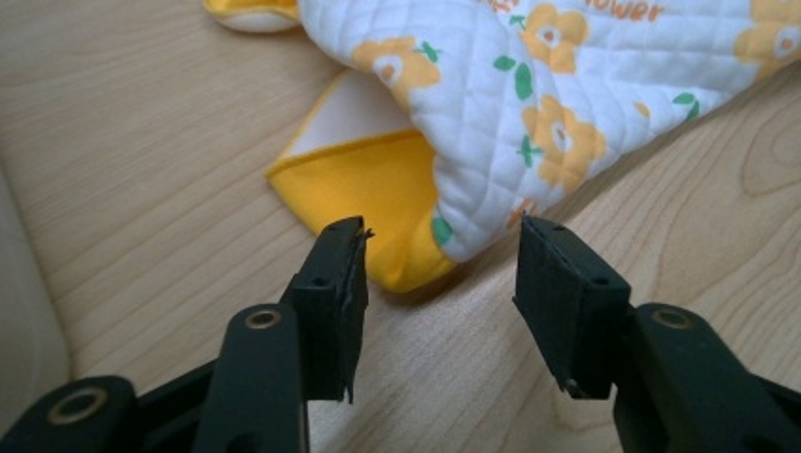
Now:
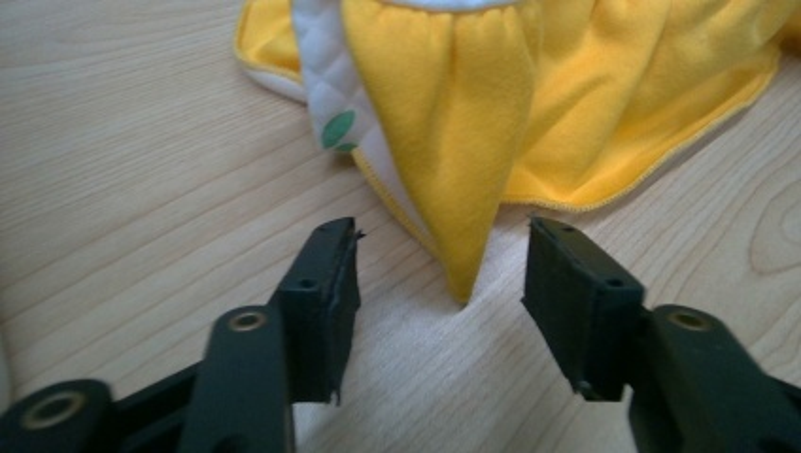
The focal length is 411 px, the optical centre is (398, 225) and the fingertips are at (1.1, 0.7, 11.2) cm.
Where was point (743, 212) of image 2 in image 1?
[733, 140]
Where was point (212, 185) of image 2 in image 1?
[226, 167]
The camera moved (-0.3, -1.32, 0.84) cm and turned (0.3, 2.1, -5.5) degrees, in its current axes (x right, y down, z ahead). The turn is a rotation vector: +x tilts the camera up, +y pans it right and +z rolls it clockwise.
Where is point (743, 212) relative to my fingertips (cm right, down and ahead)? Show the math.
Match in image 1: (733, 140)
Lens distortion: small
With the camera's turn undone = (733, 140) rotated by (-0.3, -2.1, 5.5) degrees = (715, 175)
Disparity in y = 175 - 212 = -37 px
Pixels from centre = 175 - 225 = -50 px
Depth = (focal length * move down - pixels from centre * move ahead) / disparity = (411 * (-1.32) - (-50) * 0.84) / (-37) = (-542.52 - (-42)) / (-37) = -500.52 / (-37) = 13.5 cm
Right of the camera ≈ 11.5 cm
Down from the camera ≈ -0.4 cm
From the fingertips = (right, down, depth) - fingertips = (11.5, -0.4, 13.5) - (1.1, 0.7, 11.2) = (10.4, -1.1, 2.3) cm
Between the fingers? no
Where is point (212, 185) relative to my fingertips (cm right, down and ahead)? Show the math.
Match in image 1: (226, 167)
Lens distortion: small
With the camera's turn undone = (226, 167) rotated by (-0.3, -2.1, 5.5) degrees = (215, 151)
Disparity in y = 151 - 185 = -34 px
Pixels from centre = 151 - 225 = -74 px
Depth = (focal length * move down - pixels from centre * move ahead) / disparity = (411 * (-1.32) - (-74) * 0.84) / (-34) = (-542.52 - (-62.16)) / (-34) = -480.36 / (-34) = 14.1 cm
Right of the camera = (x - centre x) * depth / focal length = (212 - 398) * 14.1 / 411 = -6.4 cm
Down from the camera = (y - centre y) * depth / focal length = (185 - 225) * 14.1 / 411 = -1.4 cm
From the fingertips = (right, down, depth) - fingertips = (-6.4, -1.4, 14.1) - (1.1, 0.7, 11.2) = (-7.5, -2.1, 2.9) cm
Between the fingers? no
